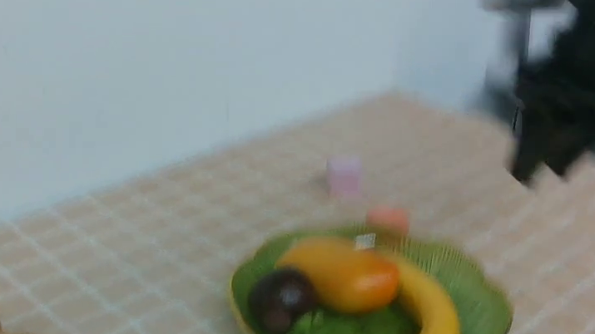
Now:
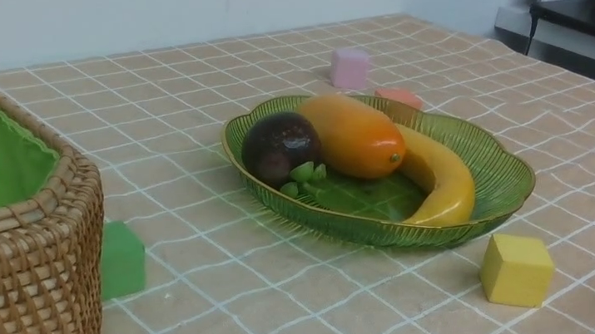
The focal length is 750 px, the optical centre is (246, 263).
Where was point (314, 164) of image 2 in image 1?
[312, 313]
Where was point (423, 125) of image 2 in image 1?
[411, 251]
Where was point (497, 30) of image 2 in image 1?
[488, 89]
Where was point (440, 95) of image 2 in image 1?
[429, 197]
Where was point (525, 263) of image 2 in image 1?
out of view
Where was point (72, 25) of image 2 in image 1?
[87, 162]
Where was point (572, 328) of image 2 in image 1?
out of view
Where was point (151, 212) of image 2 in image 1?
out of view
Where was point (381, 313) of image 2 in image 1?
out of view
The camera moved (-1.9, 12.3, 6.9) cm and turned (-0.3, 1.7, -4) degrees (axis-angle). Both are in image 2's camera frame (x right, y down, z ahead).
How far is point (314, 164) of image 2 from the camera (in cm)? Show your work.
Match in image 1: (312, 313)
Lens distortion: small
Without the rotation = (312, 313) rotated by (0.3, -1.7, 4) degrees = (286, 313)
Parallax in y = 313 − 164 = 149 px
Pixels from centre = 313 − 263 = 50 px
Depth = (focal length × move down − pixels from centre × move ahead) / parallax = (750 × 12.3 − 50 × 6.9) / 149 = (9225 − 345) / 149 = 8880 / 149 = 59.6 cm
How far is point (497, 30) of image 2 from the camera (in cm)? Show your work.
Match in image 1: (488, 89)
Lens distortion: small
Without the rotation = (488, 89) rotated by (0.3, -1.7, 4) degrees = (475, 103)
Parallax in y = 103 − 30 = 73 px
Pixels from centre = 103 − 263 = -160 px
Depth = (focal length × move down − pixels from centre × move ahead) / parallax = (750 × 12.3 − (-160) × 6.9) / 73 = (9225 − (-1104)) / 73 = 10329 / 73 = 141.5 cm
